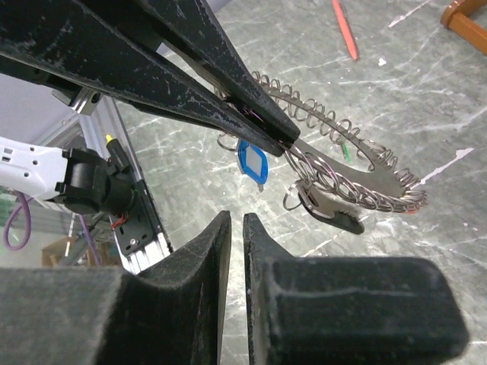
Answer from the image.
> If the gripper sweeps from the far left of the camera view to the far right, does it pass the black-headed key near (338,219) after or before passing its current position?
after
> If the image is covered over from the bottom upward, is the black-headed key near (338,219) hidden before the blue-tagged key near (251,159)?
yes
> If the image were wrongly displayed as its mirror image, which way would one look from the blue-tagged key near (251,159) to find the black-headed key near (338,219), left or right?
left
